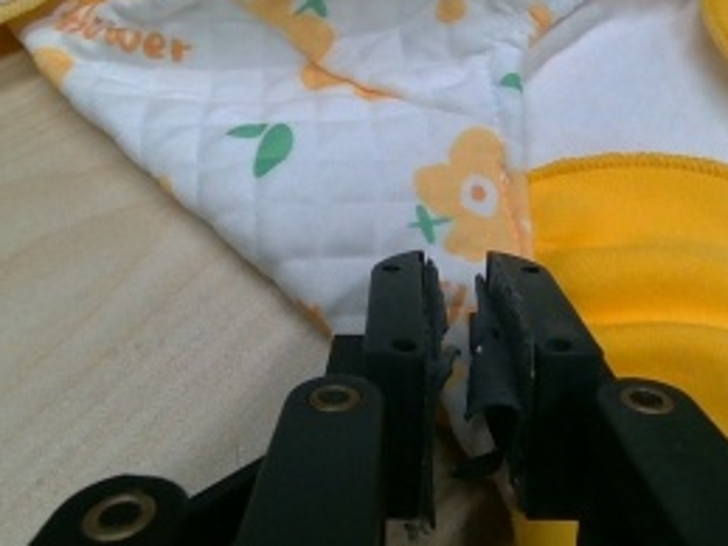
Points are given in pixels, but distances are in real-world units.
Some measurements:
Input: For the log: distance between point <456, 57> and point <476, 471>? A rough figure will do.
Output: 0.08 metres
Input: depth of point <456, 57>
A rough figure will do.
Output: 0.12 metres
Input: What's the depth of point <597, 68> in this frame? A rough figure will do.
Output: 0.14 metres
Input: distance from camera to point <223, 265>? A rough figure will do.
Output: 0.12 metres
Input: What's the 3D distance point <605, 257> to point <63, 285>? A rough figure will do.
Output: 0.10 metres
Input: Camera distance of point <605, 257>? A rough figure will do.
Output: 0.10 metres
Input: Figure out whether point <476, 471> or point <63, 285> is nearer the camera.
Output: Point <476, 471>
